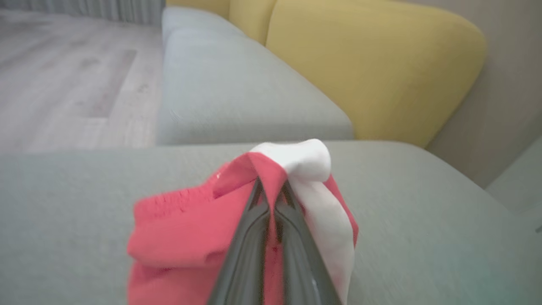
Query: Range to pixel (399, 212)?
(A) 16.8cm
(B) 49.0cm
(C) 28.7cm
(D) 9.9cm
Result: (C)
Query: what is distance of pixel (394, 94) to the camera
(A) 59.4cm
(B) 121.6cm
Result: (A)
Query: Which of these is closer to the viewer: pixel (152, 28) or pixel (169, 159)?
(A) pixel (152, 28)
(B) pixel (169, 159)
Result: (B)
Query: Estimate, in the real 3D scene, the distance from pixel (169, 159) to pixel (92, 61).
(A) 376.3cm
(B) 172.8cm
Result: (B)
